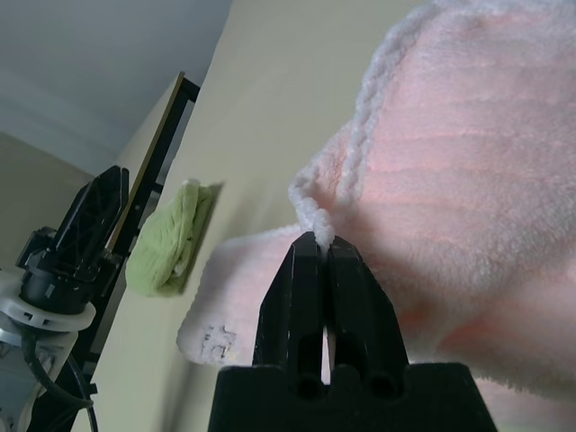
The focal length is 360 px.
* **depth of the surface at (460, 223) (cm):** 12
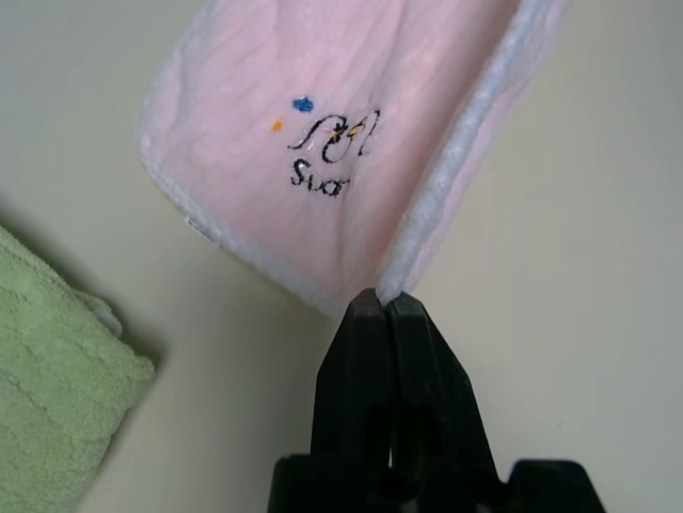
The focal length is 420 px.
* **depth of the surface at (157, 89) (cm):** 22
